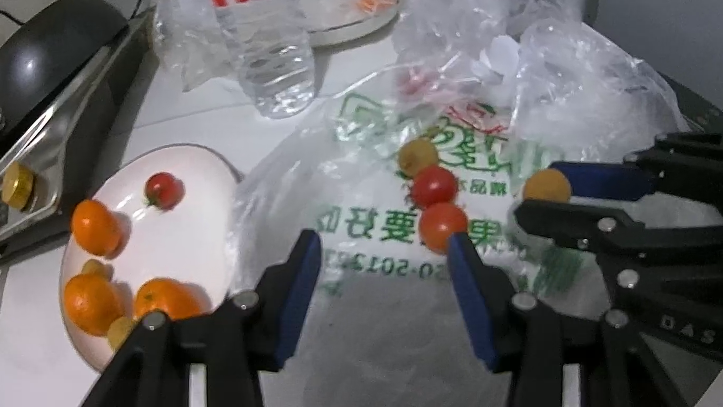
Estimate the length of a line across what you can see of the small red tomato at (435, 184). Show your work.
True size ≈ 2.8 cm
Endpoints: (411, 191), (457, 179)
Size in pixels = √((457 - 411)² + (191 - 179)²) = 48 px
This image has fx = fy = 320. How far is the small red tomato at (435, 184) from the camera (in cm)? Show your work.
Distance from the camera = focal length · true size / size in pixels = 320 · 2.8 / 48 = 18.7 cm
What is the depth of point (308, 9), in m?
0.302
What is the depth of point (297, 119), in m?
0.273
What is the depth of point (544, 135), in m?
0.223
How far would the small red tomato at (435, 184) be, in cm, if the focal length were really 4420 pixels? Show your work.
Distance from the camera = focal length · true size / size in pixels = 4420 · 2.8 / 48 = 257.8 cm
